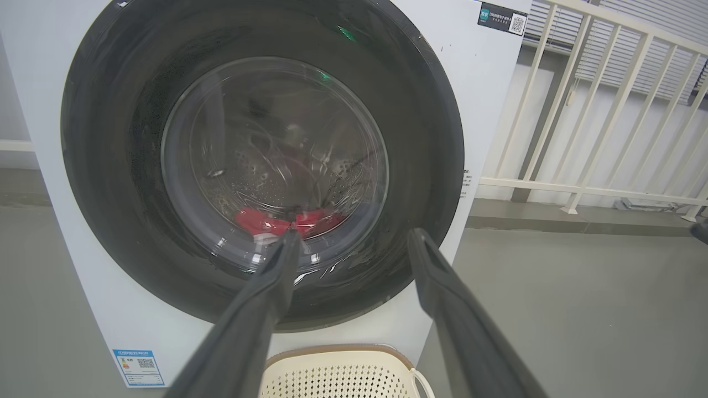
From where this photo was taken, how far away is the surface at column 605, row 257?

About 1143mm from the camera.

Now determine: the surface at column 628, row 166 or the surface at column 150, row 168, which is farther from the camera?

The surface at column 628, row 166 is farther.

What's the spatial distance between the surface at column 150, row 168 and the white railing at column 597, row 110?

Close to 1799mm.

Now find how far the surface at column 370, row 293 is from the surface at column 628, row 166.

My estimate is 1850mm.

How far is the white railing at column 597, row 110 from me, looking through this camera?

It's about 1295mm away.

